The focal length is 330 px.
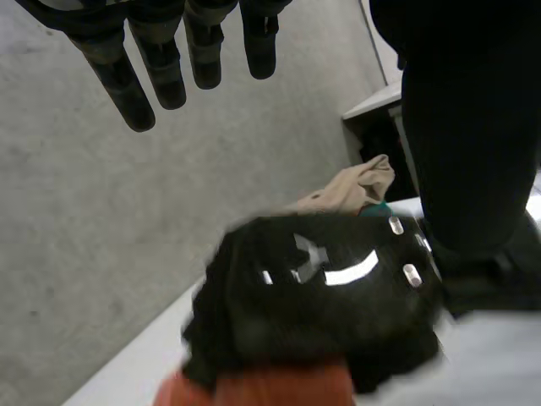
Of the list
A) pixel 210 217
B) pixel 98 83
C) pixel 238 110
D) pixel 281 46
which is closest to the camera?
pixel 98 83

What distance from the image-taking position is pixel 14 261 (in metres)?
0.52

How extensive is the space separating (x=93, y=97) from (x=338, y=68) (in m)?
1.47

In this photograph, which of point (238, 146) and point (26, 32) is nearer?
point (26, 32)

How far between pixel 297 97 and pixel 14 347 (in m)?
1.22

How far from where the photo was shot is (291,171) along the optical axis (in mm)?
1238

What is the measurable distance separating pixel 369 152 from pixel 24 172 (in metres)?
1.66

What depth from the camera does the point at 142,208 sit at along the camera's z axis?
722 millimetres

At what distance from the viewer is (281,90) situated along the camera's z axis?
4.210 ft

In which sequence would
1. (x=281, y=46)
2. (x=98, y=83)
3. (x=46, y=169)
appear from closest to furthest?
1. (x=46, y=169)
2. (x=98, y=83)
3. (x=281, y=46)

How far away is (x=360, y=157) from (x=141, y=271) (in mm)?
1444

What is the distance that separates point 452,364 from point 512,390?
1.93 inches

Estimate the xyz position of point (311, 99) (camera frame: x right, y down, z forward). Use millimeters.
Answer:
(180, -477, 1484)

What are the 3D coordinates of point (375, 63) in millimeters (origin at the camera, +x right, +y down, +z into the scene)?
(781, -1069, 2470)

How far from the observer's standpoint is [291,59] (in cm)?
139.9

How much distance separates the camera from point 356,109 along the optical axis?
5.758ft

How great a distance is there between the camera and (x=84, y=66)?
0.68 m

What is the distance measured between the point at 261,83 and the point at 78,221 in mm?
810

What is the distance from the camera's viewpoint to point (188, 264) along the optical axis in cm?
79.1

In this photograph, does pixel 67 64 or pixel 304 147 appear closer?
pixel 67 64

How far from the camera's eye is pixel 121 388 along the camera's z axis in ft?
1.67

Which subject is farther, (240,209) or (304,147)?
(304,147)

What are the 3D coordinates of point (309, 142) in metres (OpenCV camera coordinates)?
(0.161, -0.266, 1.395)
